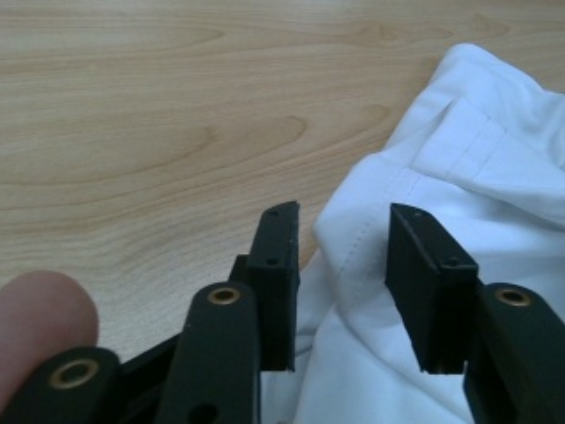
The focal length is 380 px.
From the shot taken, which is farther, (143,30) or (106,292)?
(143,30)

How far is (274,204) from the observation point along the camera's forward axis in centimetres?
14.9

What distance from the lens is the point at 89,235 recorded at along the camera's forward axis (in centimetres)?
12.6

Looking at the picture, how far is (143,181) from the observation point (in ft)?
0.462

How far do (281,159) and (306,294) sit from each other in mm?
68

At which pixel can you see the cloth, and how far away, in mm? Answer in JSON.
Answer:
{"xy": [509, 177], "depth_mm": 107}

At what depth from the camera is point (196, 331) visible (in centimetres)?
6.2

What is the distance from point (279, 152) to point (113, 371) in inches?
4.67

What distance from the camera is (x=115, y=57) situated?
0.169 meters

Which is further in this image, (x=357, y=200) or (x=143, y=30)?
(x=143, y=30)

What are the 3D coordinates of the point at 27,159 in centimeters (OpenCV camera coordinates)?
(-8.5, -1.8, 13.5)

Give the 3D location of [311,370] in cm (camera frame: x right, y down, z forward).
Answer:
(0.9, 4.7, 11.3)

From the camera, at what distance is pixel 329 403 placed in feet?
0.361

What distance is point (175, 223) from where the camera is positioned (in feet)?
0.444

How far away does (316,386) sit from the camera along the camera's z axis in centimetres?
11.1

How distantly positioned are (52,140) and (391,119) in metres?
0.148

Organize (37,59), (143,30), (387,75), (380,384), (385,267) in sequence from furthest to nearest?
(387,75) → (143,30) → (37,59) → (380,384) → (385,267)
